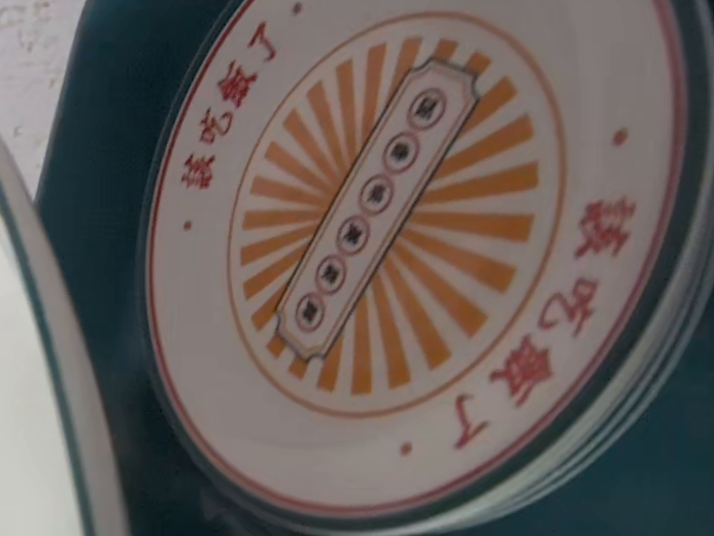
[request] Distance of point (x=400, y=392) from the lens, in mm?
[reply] It's about 197 mm away.
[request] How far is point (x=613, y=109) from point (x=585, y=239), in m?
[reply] roughly 0.027 m
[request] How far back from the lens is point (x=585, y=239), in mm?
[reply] Roughly 176 mm from the viewpoint.
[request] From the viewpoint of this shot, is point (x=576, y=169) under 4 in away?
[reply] No.
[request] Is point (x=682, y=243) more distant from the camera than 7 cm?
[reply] Yes.
